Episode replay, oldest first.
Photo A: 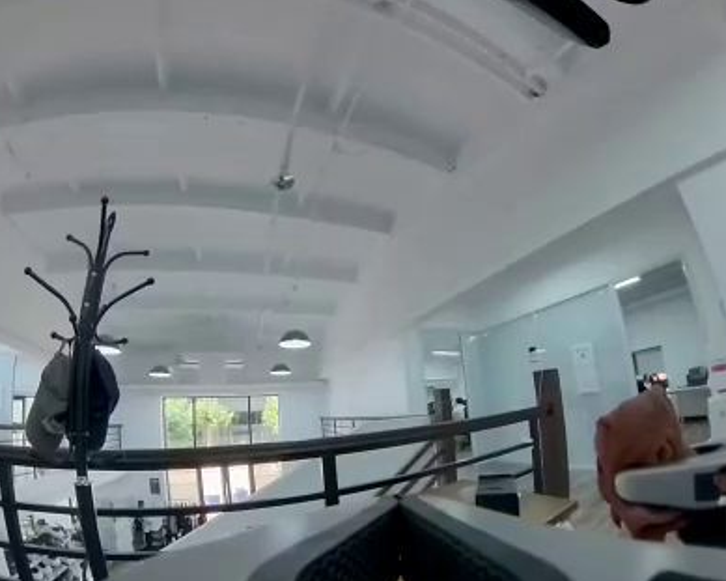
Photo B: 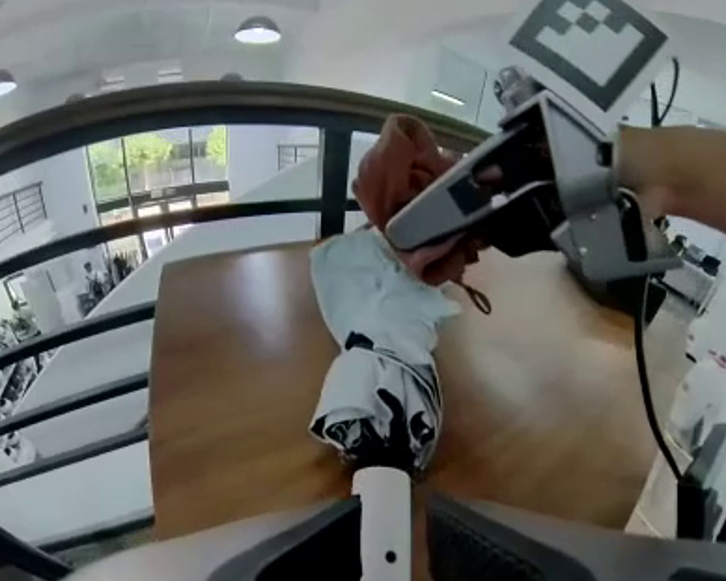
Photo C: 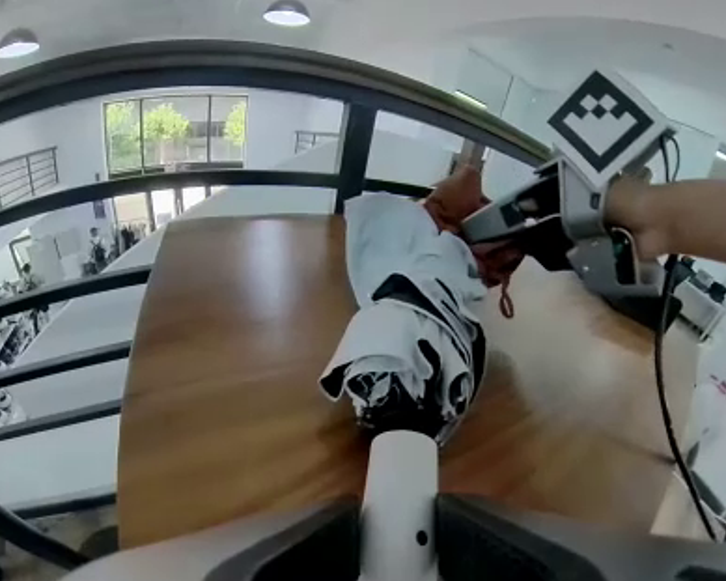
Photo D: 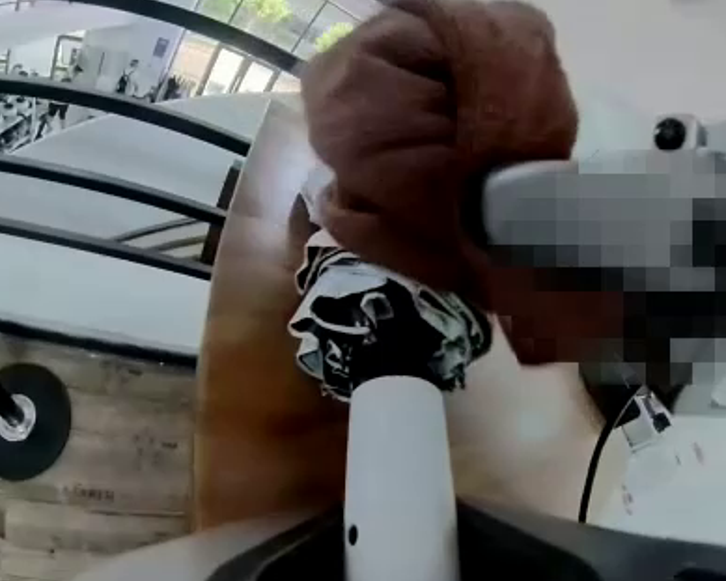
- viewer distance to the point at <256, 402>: 0.1 meters
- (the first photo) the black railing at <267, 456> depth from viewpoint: 1.0 meters
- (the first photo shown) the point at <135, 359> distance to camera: 5.4 meters
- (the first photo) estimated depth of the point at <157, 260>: 4.2 meters
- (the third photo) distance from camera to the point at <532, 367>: 0.2 meters
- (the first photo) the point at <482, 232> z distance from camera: 2.6 meters
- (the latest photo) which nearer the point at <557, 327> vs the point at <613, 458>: The point at <557, 327>
